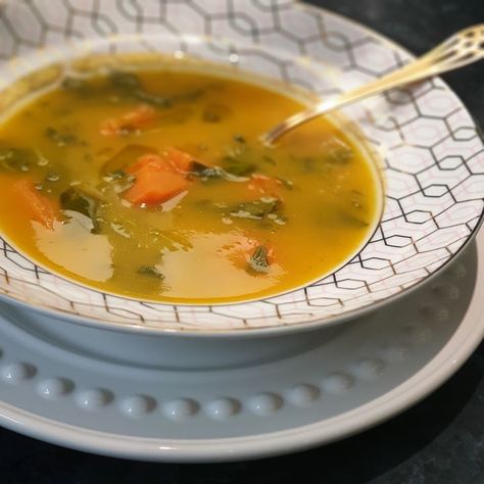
Prompt: Which one is closer up, the surface at (38, 157) or the surface at (77, 335)?
Response: the surface at (77, 335)

Prompt: What's the range from the camera to the diced carrot located at (155, 187)? Use cm.
Response: 50.3 centimetres

Prompt: Distance of the surface at (95, 292) from the lens? Use cm.
Response: 44.8 centimetres

Prompt: How much distance separates the camera from the surface at (115, 267)? Use cm.
Response: 46.4 centimetres

